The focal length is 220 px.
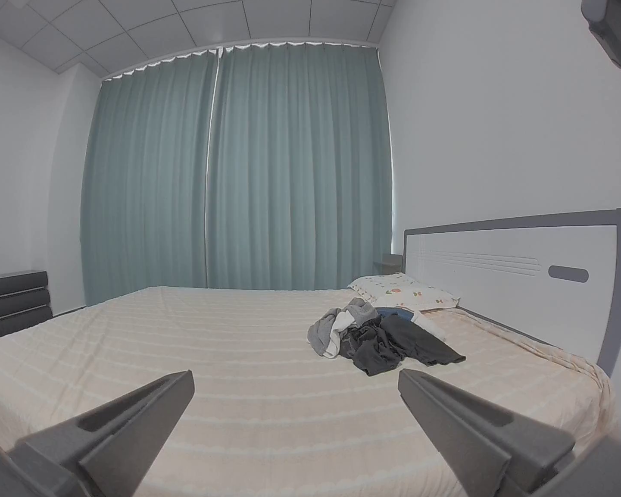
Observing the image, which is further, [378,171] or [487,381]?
[378,171]

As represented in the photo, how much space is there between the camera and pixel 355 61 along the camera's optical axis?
6.449 ft

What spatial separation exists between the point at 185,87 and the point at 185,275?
1971 mm

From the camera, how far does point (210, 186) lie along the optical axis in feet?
6.25

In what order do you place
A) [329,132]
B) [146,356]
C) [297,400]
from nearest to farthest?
1. [297,400]
2. [146,356]
3. [329,132]

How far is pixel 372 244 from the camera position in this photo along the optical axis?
6.696ft

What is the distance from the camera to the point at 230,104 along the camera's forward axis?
1.89 meters

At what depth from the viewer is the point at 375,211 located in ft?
6.66

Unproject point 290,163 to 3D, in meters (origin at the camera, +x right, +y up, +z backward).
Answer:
(-0.175, 0.769, -1.952)

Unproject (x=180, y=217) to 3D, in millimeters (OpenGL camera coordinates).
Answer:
(-1208, 307, -1894)

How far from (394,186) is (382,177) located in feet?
0.47

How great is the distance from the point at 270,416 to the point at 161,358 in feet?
1.31

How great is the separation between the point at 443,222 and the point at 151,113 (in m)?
2.83

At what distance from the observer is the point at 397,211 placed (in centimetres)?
190.7

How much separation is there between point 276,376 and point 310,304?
721 millimetres

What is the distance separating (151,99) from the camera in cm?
183.0

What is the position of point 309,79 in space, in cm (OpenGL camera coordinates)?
(1.3, 168.2, -194.1)

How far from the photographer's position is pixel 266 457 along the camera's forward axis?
267 millimetres

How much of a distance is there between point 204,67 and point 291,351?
2.78 metres

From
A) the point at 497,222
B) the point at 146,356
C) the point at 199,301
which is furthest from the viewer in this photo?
the point at 199,301

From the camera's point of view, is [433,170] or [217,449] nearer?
[217,449]

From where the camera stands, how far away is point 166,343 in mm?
628

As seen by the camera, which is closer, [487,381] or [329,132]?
[487,381]
